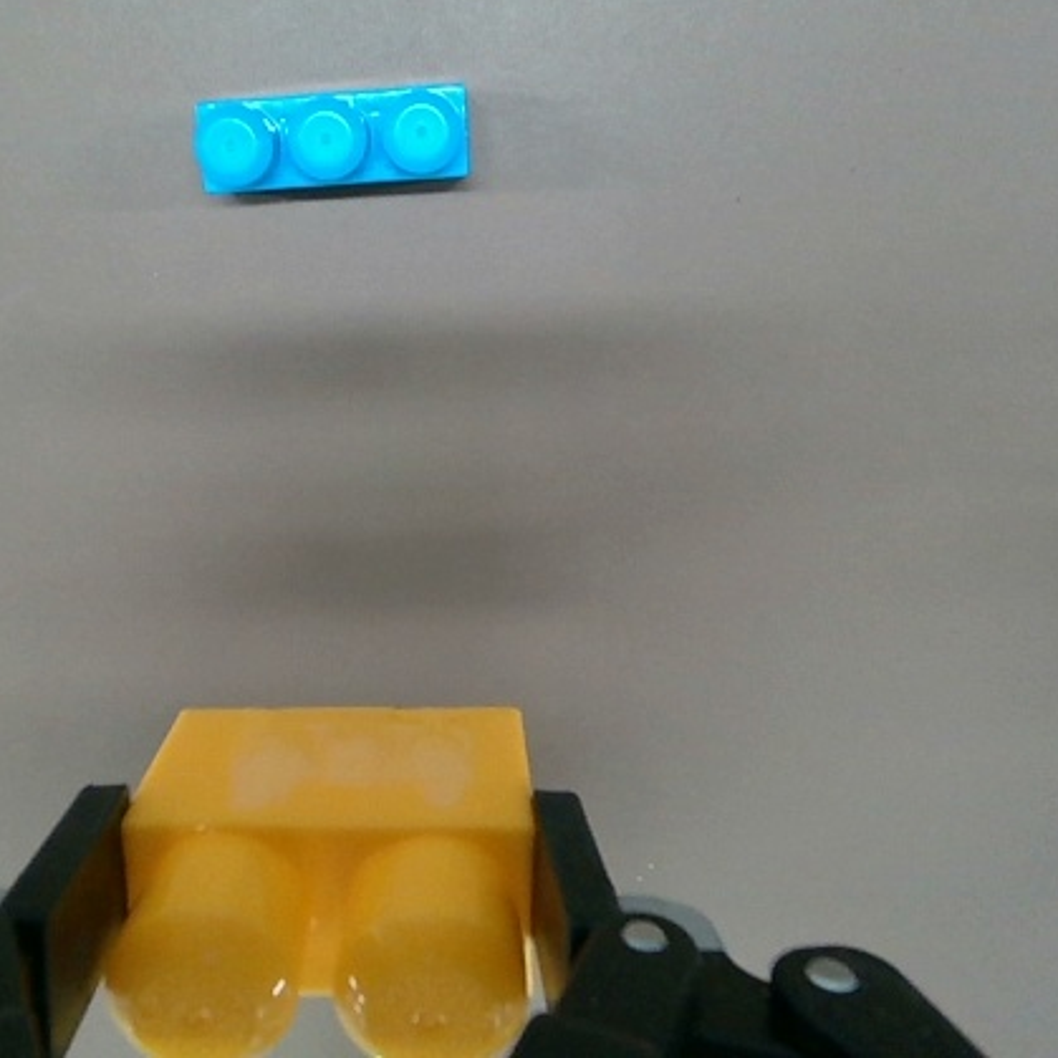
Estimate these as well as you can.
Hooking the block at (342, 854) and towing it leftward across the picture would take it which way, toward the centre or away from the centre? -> away from the centre
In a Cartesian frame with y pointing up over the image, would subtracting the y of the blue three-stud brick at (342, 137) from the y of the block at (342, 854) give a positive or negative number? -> negative
